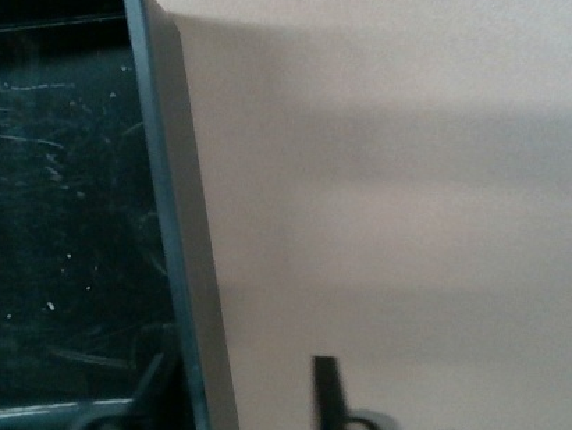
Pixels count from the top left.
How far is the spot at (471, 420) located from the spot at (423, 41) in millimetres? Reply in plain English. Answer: About 172mm.
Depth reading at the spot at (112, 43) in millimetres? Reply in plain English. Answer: I'd say 197mm.
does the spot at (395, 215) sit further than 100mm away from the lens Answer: Yes
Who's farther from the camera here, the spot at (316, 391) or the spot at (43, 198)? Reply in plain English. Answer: The spot at (43, 198) is the farther one.
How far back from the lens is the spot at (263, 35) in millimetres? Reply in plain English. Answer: 199mm from the camera.
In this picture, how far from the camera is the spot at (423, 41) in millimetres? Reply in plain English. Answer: Close to 201mm.
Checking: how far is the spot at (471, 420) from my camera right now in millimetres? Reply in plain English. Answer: Looks like 252mm.
